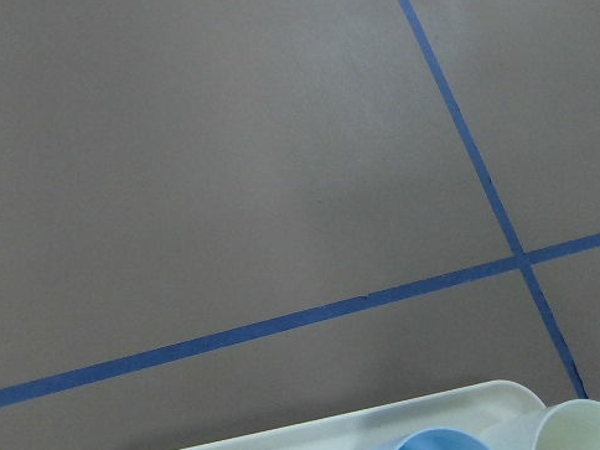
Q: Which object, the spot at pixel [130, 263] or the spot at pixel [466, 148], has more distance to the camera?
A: spot at pixel [466, 148]
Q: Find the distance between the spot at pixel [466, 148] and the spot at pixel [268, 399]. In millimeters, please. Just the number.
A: 258
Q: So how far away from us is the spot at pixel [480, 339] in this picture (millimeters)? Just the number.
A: 422
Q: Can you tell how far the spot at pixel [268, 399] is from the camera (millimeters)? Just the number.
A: 369
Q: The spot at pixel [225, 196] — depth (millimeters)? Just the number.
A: 411
